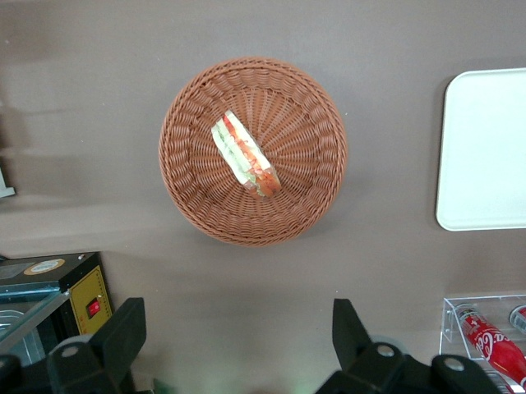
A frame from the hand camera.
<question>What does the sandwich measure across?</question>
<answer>I'd say 1.9 inches.</answer>
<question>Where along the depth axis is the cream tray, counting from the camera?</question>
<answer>That's 20.9 inches.</answer>
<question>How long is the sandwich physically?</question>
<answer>It comes to about 5.5 inches.</answer>
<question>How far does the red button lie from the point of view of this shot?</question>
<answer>It's about 22.2 inches away.</answer>
